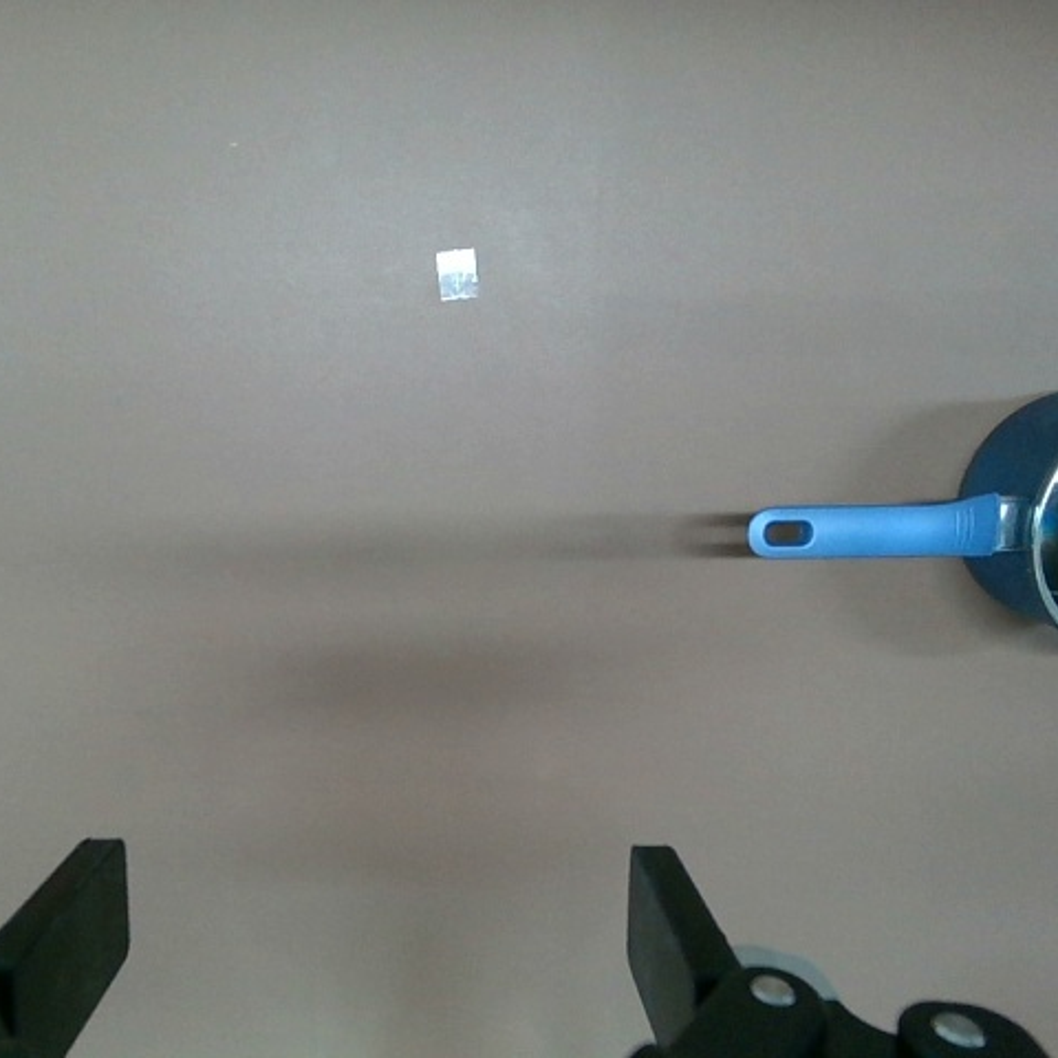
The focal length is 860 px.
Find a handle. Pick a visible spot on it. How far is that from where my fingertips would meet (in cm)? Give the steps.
Where the fingertips would meet: pixel (380, 861), depth ~ 16.4 cm
Handle: pixel (964, 527), depth ~ 50.9 cm
Ahead = object depth - fingertip depth = 50.9 - 16.4 = 34.5 cm
Right of the fingertips ~ 32.8 cm
Down from the fingertips ~ -6.9 cm
Straight-line distance = sqrt(ahead**2 + right**2 + down**2) = sqrt(34.5**2 + 32.8**2 + (-6.9)**2) = 48.1 cm
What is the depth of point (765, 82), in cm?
52.5
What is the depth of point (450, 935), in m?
0.63
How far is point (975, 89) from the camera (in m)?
0.53
